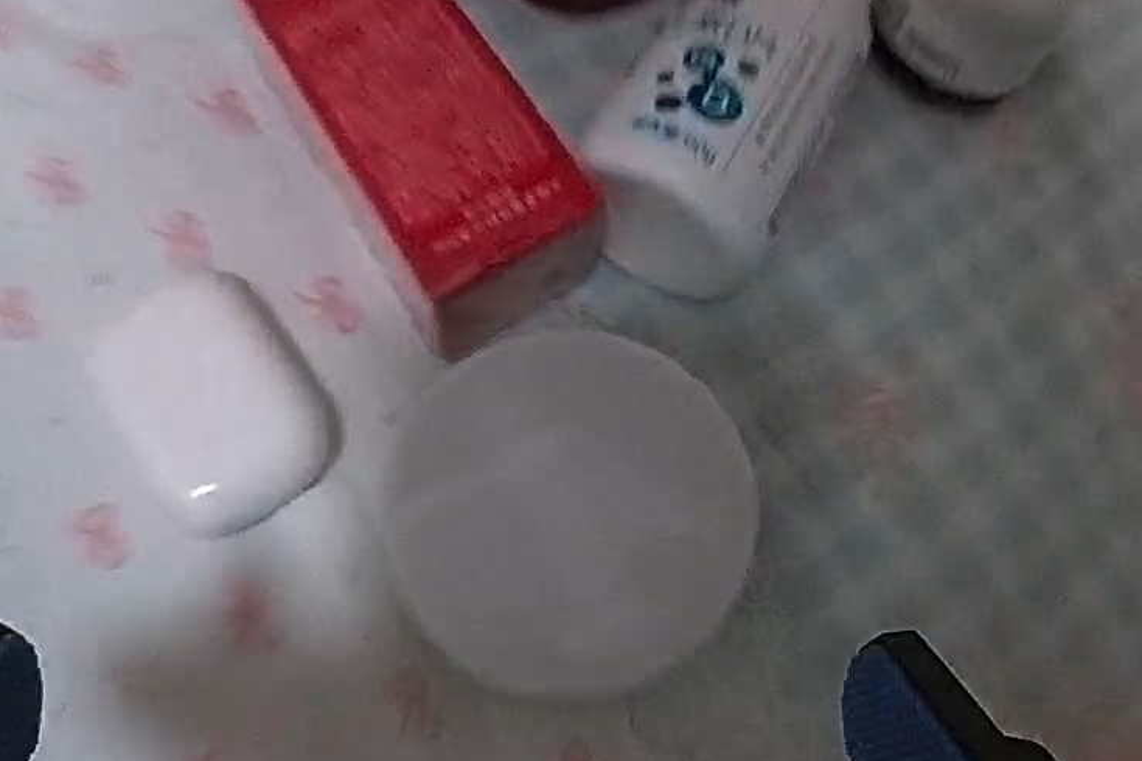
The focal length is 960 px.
Input: Which way along the image's horizontal axis does the round white lid need to go to meet the white case at (210, 404)? Reply with left or right.
Output: left
Input: The red box at (409, 121) is where the white case at (210, 404) has to end up. Which way does it move, left or right?
Output: right
Input: Is the width of the white case at (210, 404) smaller than 20 millimeters? Return a boolean.
Output: False
Input: In the frame, which way do you look from the round white lid to find the red box at (409, 121): down or up?
Output: up
Input: Which is it in the photo: is the red box at (409, 121) up or down from the white case at (210, 404)?
Output: up
